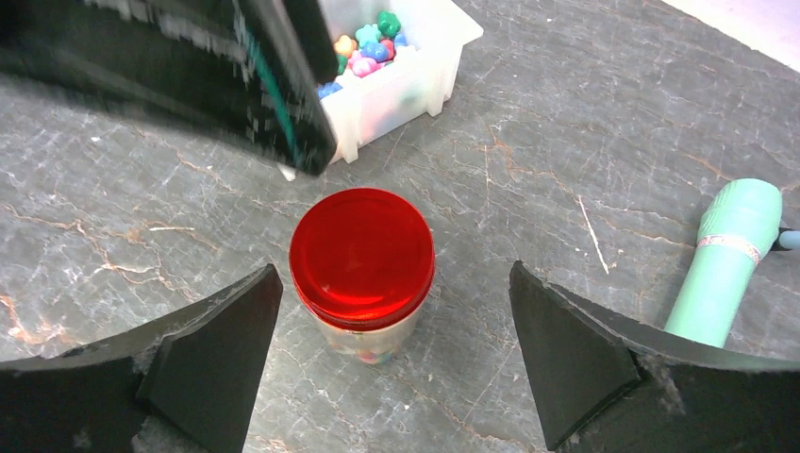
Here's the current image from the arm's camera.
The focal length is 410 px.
### how far left or right do the fingers have to go to be in line with the mint-green tube
In cm, please. No need to be exact.
In the left-right direction, the mint-green tube is displaced from the claw by 24 cm to the right.

### Determine whether the gripper is lined up with the red lid to a tolerance of 5 cm. Return a boolean.
True

### How much farther forward along the gripper's axis is the mint-green tube than the fingertips (cm)? No need to be exact.
Counting only the direction the gripper points, the mint-green tube is ahead of the jaw tips by 10 cm.

